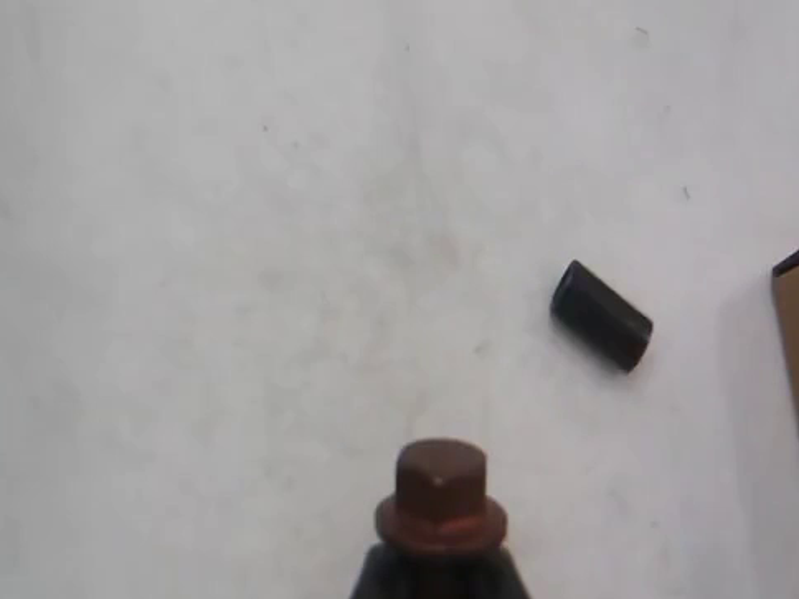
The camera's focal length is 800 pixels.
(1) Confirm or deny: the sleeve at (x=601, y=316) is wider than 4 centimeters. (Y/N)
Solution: N
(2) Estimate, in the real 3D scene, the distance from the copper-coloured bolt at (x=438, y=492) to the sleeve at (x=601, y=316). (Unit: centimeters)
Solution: 16.9 centimeters
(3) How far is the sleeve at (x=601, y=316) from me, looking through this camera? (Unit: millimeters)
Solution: 258 millimeters
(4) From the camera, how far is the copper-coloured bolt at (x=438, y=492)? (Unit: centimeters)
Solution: 10.1 centimeters
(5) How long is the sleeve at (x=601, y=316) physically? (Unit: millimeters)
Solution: 35 millimeters
